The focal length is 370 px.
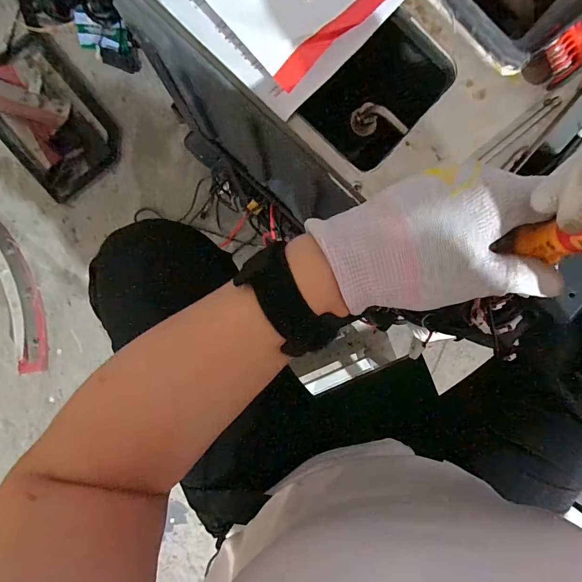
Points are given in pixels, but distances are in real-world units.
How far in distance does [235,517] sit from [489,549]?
0.915ft

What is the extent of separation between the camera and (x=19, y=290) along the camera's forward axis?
2.756 feet

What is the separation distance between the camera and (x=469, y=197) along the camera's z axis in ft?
0.539

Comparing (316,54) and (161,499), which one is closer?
(161,499)

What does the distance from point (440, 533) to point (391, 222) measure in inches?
7.27

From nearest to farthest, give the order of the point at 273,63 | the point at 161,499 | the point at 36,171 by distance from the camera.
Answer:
the point at 161,499
the point at 273,63
the point at 36,171

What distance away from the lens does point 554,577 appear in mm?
142

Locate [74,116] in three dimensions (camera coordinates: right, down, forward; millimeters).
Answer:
(-452, -366, 886)

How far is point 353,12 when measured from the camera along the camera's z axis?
26.7 centimetres

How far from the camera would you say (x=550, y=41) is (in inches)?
10.26

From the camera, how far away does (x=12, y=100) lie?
0.858m

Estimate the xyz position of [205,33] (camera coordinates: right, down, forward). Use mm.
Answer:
(-56, -177, 283)

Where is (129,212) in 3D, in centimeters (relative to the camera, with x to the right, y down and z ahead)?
(-35.5, -17.2, 90.3)

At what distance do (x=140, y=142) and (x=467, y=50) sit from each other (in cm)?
78.1

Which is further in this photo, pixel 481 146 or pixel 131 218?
pixel 131 218

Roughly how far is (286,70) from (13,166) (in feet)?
2.789

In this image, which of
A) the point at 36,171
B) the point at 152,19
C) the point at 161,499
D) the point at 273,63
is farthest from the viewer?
the point at 36,171

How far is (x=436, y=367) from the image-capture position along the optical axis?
86.5 centimetres

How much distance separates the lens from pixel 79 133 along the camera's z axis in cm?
89.2

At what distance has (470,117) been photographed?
0.286 metres

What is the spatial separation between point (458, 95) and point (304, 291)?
0.726 feet

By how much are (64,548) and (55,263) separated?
0.794 m

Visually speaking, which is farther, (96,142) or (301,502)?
(96,142)
